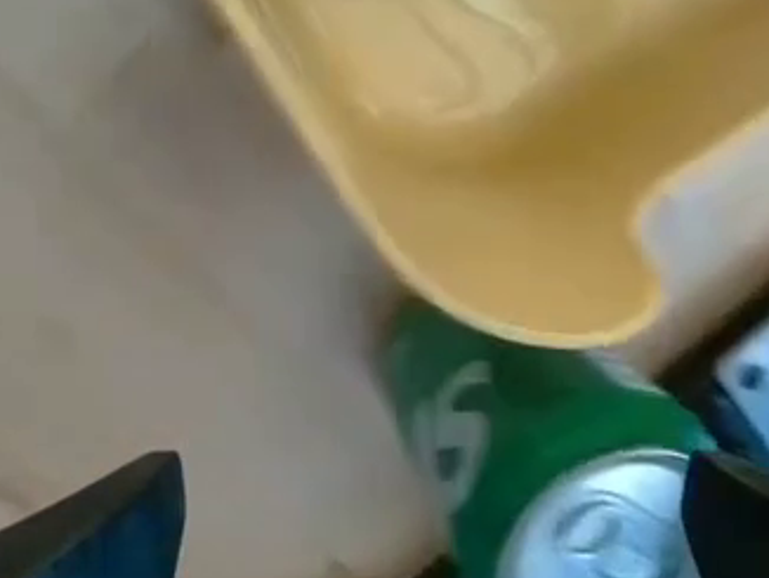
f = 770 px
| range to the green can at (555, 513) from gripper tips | 6.2 cm. |
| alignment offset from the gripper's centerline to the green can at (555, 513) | Right 2.8 cm, down 3.2 cm. |
